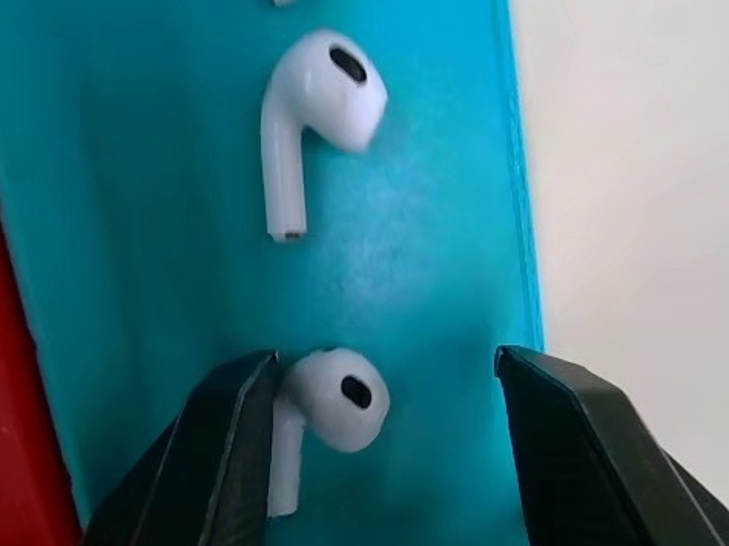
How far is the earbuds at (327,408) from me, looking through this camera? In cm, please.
The camera is 9.5cm from the earbuds at (327,408).
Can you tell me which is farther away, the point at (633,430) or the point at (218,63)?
The point at (218,63) lies farther out.
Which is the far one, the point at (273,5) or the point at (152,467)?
Probably the point at (273,5).
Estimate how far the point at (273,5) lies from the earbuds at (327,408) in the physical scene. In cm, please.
Around 6.4cm, point to point.
